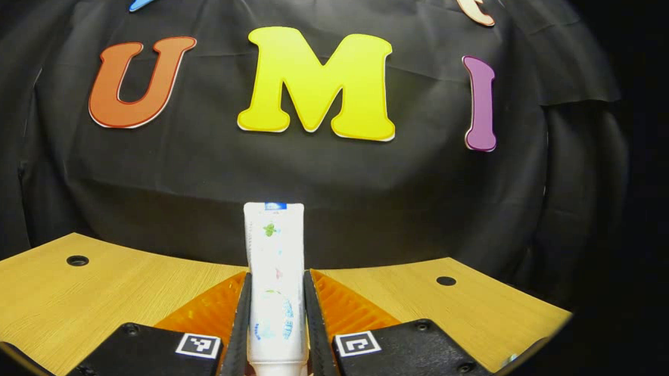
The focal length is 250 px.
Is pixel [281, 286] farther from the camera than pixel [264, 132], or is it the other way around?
pixel [264, 132]
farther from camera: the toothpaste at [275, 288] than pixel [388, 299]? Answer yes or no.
no
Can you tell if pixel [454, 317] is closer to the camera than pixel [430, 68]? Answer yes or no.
yes
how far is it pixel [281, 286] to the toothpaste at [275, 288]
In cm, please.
0.3 cm
